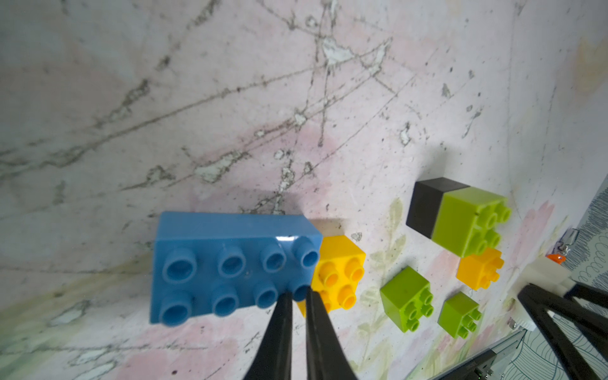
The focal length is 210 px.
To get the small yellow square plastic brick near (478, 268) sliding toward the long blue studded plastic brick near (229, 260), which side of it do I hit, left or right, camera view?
Right
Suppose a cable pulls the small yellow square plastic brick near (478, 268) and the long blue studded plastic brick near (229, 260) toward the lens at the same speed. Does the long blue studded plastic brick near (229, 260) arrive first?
Yes
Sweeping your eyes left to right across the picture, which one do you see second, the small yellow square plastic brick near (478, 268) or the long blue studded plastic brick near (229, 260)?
The small yellow square plastic brick
